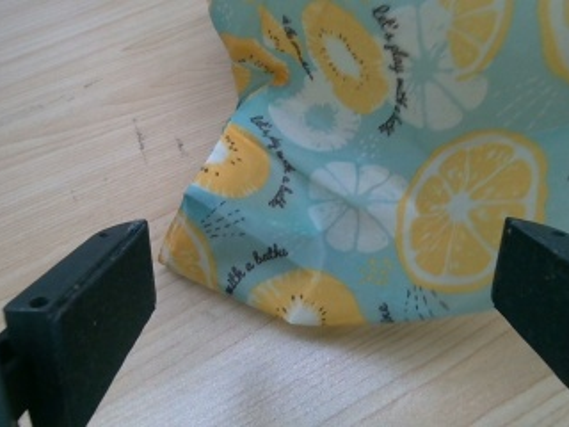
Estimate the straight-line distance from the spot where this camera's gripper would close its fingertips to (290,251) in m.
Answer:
0.04

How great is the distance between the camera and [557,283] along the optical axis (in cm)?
7.4

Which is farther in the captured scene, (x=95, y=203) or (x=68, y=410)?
(x=95, y=203)

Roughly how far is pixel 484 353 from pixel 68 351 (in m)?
0.14

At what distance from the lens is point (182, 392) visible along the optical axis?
146mm

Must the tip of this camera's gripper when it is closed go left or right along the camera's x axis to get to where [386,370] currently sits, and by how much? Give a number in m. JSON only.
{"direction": "right", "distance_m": 0.029}

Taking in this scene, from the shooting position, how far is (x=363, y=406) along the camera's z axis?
0.447ft

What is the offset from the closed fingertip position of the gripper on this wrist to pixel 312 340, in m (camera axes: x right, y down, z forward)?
(0.002, 0.042, 0.038)

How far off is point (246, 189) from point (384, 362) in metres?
0.09

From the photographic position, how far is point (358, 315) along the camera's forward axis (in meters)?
0.15

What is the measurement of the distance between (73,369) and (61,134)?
0.21 metres

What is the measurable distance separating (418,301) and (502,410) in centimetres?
4.4

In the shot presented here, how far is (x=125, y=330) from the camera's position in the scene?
0.08 metres

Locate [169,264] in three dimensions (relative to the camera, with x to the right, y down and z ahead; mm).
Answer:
(-49, 22, 166)

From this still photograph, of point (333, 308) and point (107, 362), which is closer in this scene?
point (107, 362)

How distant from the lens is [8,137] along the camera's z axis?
24.2 centimetres

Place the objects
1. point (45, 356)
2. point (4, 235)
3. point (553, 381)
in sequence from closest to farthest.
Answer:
point (45, 356), point (553, 381), point (4, 235)

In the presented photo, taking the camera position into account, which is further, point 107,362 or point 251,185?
point 251,185

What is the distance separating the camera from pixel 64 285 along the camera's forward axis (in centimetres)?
6.6

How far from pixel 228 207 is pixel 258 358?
0.06 meters

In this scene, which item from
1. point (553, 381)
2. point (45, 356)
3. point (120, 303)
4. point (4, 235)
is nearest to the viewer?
point (45, 356)

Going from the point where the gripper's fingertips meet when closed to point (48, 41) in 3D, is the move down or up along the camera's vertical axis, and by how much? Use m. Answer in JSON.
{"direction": "up", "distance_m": 0.143}

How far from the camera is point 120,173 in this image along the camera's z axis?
0.698ft

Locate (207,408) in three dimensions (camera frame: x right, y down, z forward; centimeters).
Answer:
(-2.9, 7.2, 14.2)

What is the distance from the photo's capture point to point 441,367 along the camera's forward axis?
0.460ft

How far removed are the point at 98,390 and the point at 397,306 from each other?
106mm

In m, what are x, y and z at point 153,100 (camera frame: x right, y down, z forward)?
(-0.083, -0.072, 0.244)
